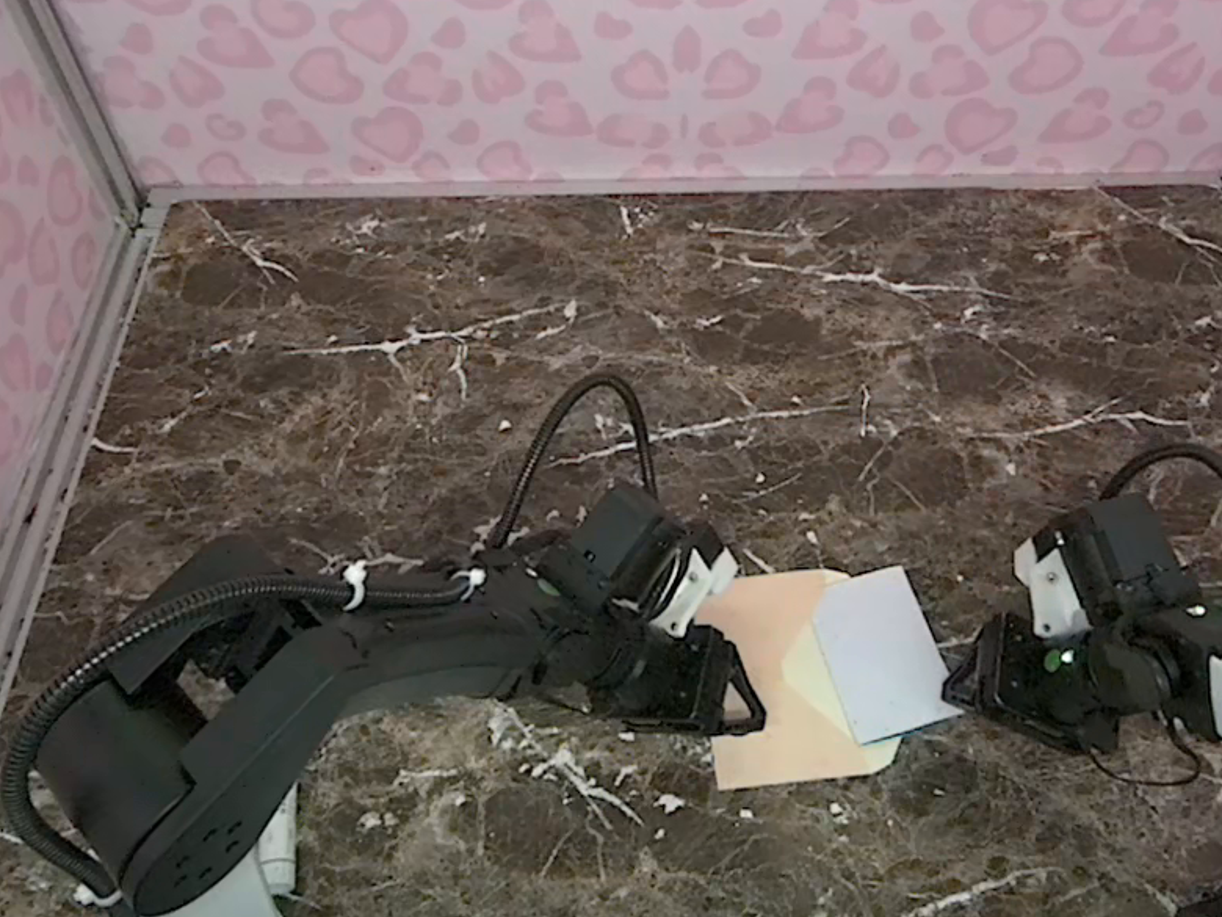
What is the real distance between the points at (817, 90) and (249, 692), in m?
0.86
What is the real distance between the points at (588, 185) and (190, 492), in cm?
50.1
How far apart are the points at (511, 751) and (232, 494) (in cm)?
33.5
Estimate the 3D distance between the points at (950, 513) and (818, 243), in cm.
31.8
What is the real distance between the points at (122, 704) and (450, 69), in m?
0.78
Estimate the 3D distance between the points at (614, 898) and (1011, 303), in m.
0.65
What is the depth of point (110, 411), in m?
1.07
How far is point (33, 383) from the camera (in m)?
1.11
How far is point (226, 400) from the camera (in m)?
1.07
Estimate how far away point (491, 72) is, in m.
1.16
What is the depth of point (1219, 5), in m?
1.10
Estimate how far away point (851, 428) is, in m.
1.05
